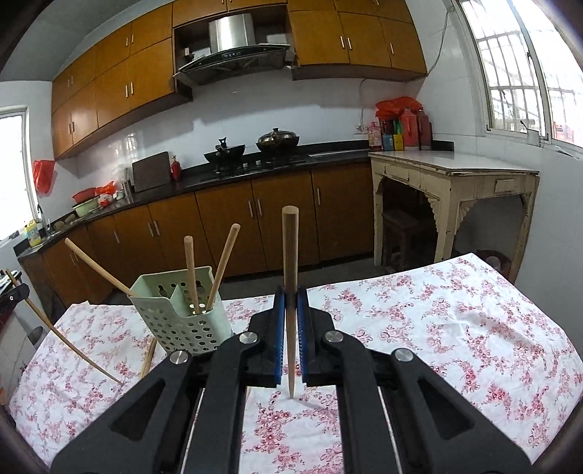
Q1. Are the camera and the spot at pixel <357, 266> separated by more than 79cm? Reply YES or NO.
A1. YES

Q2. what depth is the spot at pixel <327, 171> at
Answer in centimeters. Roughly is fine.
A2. 138cm

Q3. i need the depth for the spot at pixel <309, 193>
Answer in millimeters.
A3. 1430mm

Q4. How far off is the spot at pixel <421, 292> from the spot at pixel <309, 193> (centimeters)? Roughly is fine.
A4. 112cm

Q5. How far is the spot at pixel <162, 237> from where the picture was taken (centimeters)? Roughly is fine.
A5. 145cm

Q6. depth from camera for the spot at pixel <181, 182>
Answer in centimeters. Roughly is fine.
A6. 164cm

